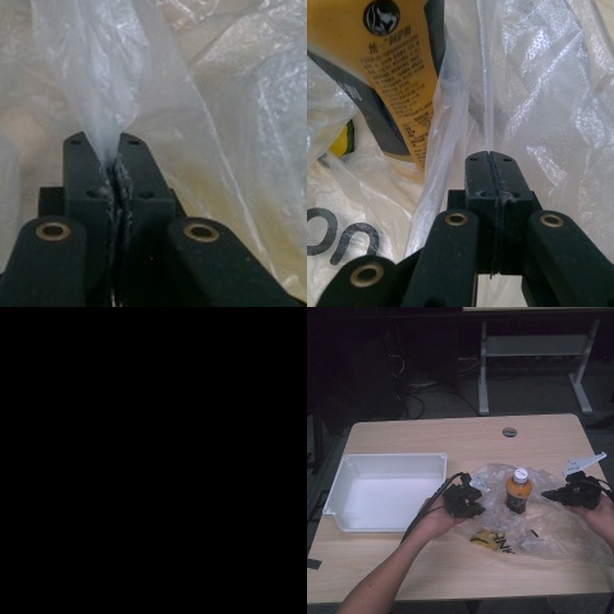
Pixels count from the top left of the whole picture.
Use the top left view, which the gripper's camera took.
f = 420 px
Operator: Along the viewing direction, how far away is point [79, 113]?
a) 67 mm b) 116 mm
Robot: b
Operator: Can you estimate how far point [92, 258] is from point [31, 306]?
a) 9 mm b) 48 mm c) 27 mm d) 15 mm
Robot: c
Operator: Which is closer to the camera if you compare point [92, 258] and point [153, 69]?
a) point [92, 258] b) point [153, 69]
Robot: a
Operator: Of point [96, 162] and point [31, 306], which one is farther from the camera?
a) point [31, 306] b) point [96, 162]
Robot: b
